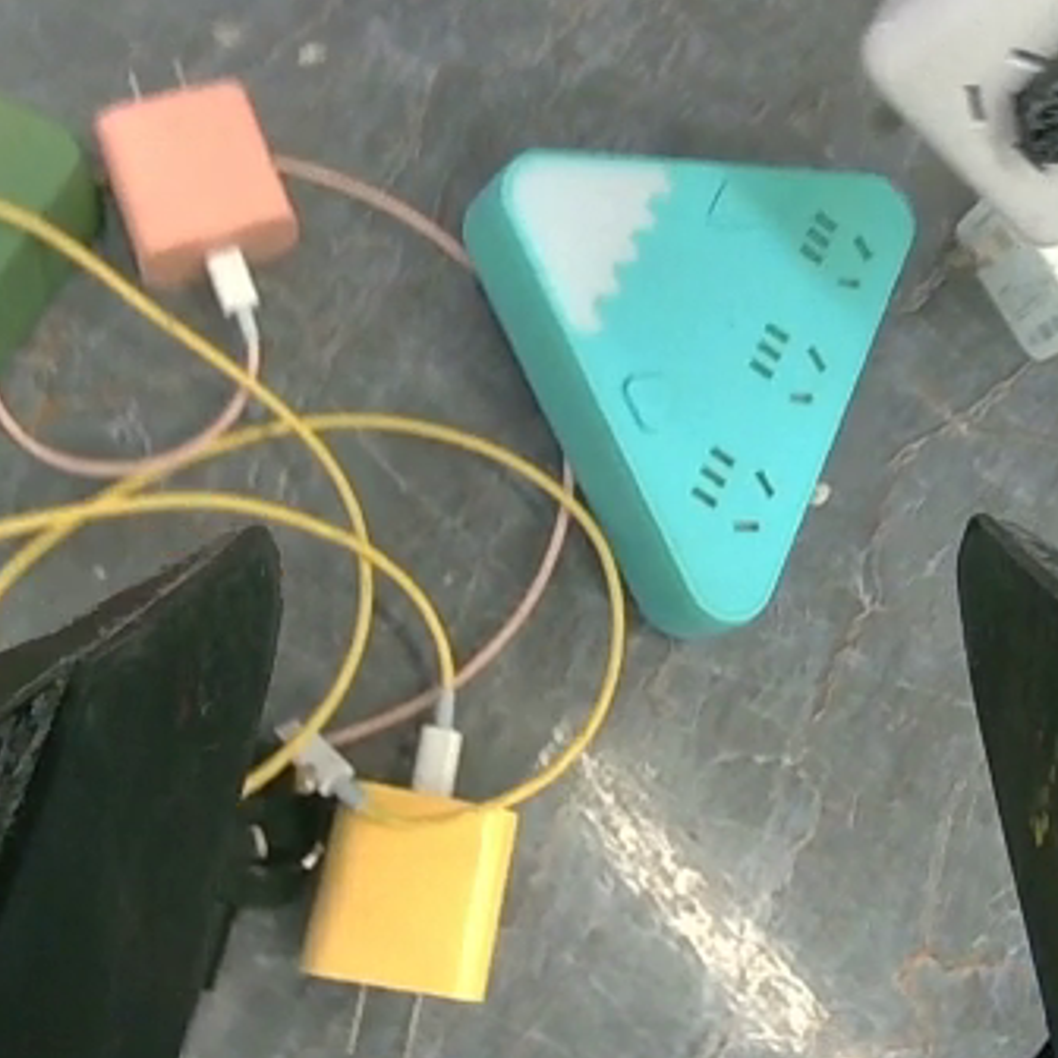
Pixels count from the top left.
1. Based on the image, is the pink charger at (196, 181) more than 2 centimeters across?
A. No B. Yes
B
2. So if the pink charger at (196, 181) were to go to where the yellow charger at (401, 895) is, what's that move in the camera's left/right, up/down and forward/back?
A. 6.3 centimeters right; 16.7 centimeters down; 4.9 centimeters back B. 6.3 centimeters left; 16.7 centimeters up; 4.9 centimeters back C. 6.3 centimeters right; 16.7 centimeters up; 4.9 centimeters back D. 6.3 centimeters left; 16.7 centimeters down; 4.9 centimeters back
A
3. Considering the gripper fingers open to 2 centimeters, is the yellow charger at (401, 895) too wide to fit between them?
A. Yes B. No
A
